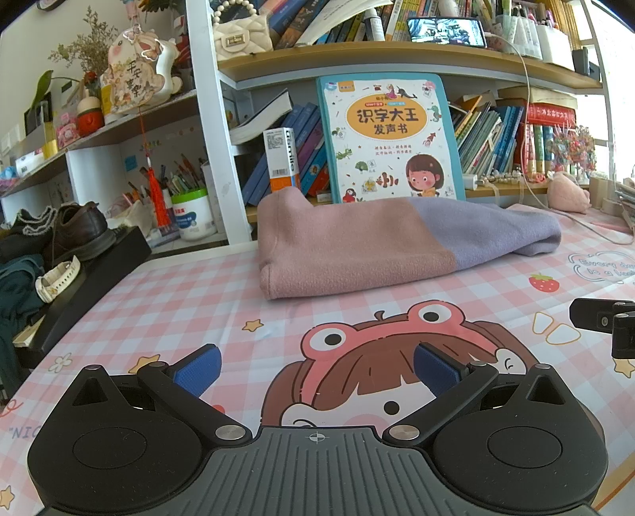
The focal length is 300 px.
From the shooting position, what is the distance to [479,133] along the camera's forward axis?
0.512 metres

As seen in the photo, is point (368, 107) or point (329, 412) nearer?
point (329, 412)

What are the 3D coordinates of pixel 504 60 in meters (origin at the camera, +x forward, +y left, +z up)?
(0.382, -0.365, 0.419)

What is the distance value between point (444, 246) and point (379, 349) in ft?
0.553

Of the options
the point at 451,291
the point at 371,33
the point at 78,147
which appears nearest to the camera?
the point at 451,291

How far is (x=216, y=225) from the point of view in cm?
57.7

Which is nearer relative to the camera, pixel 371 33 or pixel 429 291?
pixel 429 291

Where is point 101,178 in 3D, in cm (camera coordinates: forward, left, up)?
(60.7, 57.8, 25.3)

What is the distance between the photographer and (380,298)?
0.278 m

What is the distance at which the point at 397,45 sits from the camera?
1.263ft

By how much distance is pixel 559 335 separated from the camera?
0.178m

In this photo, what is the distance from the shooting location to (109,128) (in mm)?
469

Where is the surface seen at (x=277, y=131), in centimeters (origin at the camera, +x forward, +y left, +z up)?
(46.1, 7.0, 24.0)

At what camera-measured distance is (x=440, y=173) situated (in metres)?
0.475

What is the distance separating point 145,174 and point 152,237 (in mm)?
168

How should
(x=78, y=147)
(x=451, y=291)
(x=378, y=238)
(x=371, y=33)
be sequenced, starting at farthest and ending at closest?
(x=78, y=147)
(x=371, y=33)
(x=378, y=238)
(x=451, y=291)

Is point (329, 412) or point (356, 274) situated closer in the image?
point (329, 412)

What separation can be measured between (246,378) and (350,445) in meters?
0.165

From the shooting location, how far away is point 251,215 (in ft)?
1.690

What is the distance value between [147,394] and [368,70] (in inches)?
25.15

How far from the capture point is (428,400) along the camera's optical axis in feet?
0.532

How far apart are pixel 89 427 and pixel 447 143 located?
578 mm

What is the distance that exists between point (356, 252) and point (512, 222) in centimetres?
20.4
